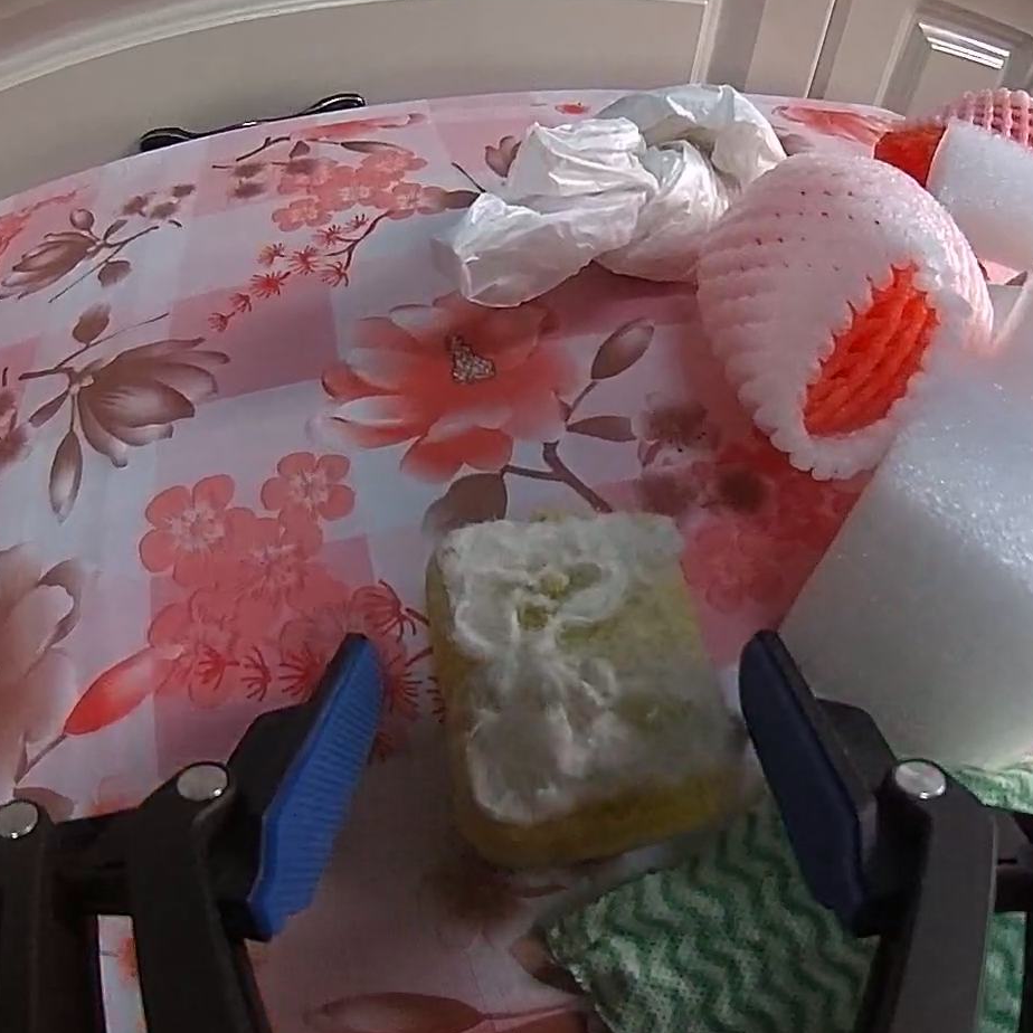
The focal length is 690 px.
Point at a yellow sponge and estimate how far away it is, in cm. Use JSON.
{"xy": [594, 730], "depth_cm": 10.8}
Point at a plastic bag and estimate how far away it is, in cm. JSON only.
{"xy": [631, 186], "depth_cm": 18.4}
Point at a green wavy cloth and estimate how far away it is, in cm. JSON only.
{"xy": [723, 978], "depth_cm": 10.0}
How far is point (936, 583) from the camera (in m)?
0.103
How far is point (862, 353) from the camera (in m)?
0.127
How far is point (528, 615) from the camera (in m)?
0.119
